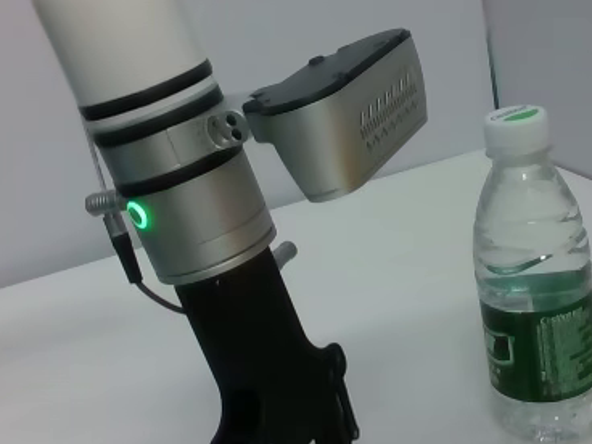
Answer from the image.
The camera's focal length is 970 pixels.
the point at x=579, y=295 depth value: 482 mm
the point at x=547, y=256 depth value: 474 mm
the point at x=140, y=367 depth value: 691 mm
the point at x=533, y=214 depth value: 473 mm
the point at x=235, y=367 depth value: 426 mm
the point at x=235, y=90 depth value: 913 mm
